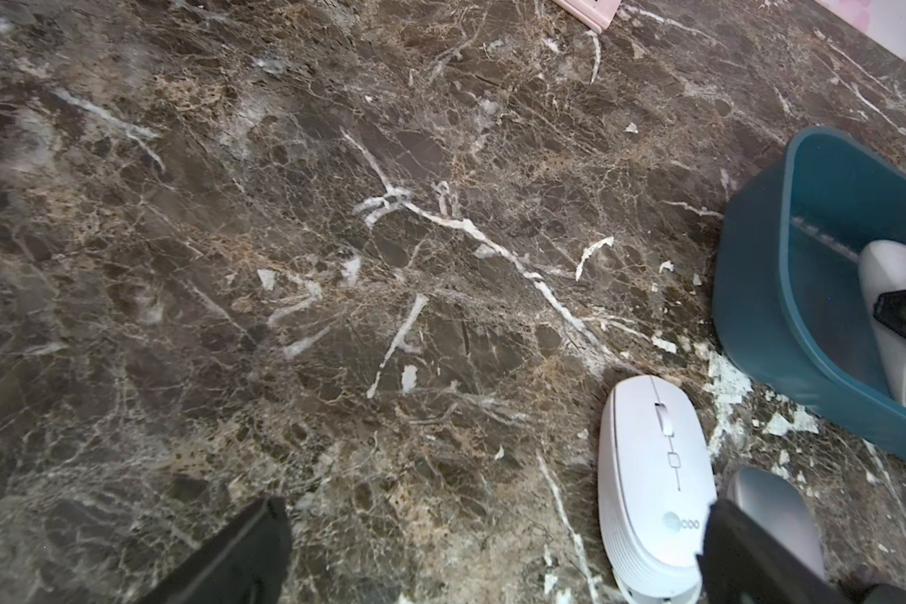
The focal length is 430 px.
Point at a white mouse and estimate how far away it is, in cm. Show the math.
Location: (657, 482)
Edge pixels: (599, 497), (716, 497)
Size in the image = 716 - 599 = 117 px
Actual size ≈ 5.9 cm
Depth = focal length × actual size / size in the image = 430 × 5.9 / 117 = 21.7 cm
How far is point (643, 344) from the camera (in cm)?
26.4
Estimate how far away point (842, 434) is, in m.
0.289
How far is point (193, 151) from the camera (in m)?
0.217
